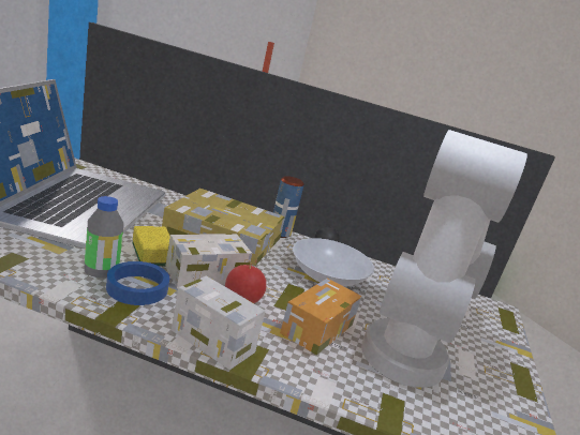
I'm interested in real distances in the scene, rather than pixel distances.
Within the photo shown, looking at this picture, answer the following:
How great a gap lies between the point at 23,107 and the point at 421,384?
0.918 m

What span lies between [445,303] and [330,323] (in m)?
0.173

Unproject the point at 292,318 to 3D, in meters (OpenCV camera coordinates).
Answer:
(0.003, 0.159, 0.764)

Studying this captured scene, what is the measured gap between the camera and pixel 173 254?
2.805ft

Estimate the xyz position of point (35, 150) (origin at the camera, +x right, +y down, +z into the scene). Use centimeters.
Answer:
(-52.9, -13.9, 104.7)

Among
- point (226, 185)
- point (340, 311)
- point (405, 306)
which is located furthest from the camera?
point (226, 185)

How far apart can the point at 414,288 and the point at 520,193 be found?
0.723 m

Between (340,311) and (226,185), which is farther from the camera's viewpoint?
(226,185)

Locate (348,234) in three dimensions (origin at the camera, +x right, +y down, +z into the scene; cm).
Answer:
(17.3, 4.9, 143.8)

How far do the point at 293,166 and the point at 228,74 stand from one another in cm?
31.3

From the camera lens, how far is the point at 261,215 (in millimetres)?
1068

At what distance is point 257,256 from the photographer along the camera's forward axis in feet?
3.170

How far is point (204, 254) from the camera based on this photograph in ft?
2.728

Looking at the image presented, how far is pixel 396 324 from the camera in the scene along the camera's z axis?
0.749 metres

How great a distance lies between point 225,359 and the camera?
678mm

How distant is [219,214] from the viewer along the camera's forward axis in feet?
3.349

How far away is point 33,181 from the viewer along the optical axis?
1035 millimetres

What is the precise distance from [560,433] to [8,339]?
2157mm

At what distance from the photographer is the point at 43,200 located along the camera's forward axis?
39.19 inches

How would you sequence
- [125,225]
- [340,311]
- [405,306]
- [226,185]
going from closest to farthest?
[405,306] < [340,311] < [125,225] < [226,185]

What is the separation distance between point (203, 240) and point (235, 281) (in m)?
0.114
